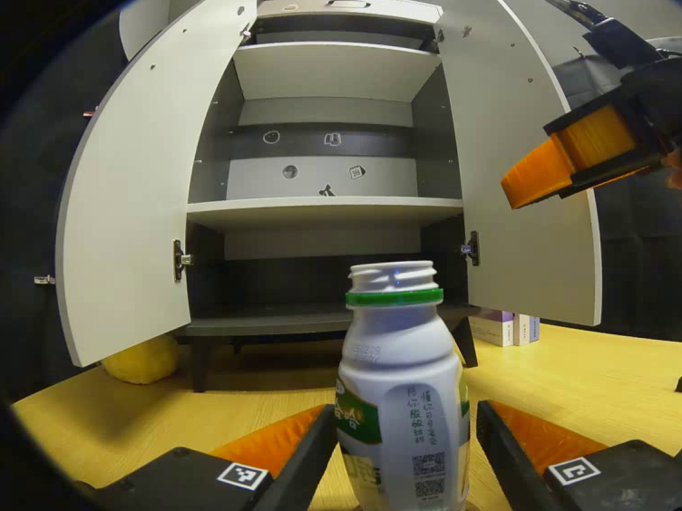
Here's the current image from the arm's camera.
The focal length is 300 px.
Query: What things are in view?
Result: A white bottle between gripper fingers, an open cabinet, a yellow object, some small boxes, another orange and black gripper, and a wooden surface are in view.
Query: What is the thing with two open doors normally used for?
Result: Storing things
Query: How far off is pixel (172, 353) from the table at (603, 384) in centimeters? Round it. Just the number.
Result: 77
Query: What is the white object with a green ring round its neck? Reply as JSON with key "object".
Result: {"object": "bottle"}
